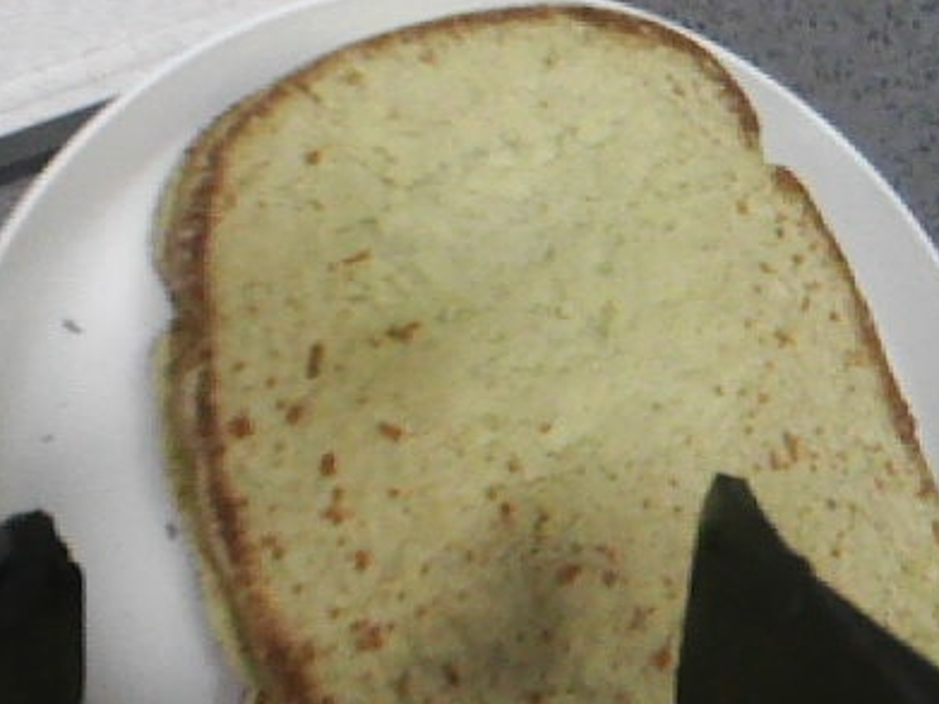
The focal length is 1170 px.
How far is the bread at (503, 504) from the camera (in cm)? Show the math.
True size ≈ 10.9 cm
Edge pixels: (225, 639), (870, 327)
Apparent size = √((870 - 225)² + (639 - 327)²) = 716 px
Distance = focal length × true size / apparent size = 1170 × 10.9 / 716 = 17.8 cm
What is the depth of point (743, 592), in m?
0.108
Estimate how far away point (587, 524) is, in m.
0.164
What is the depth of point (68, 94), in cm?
20.4
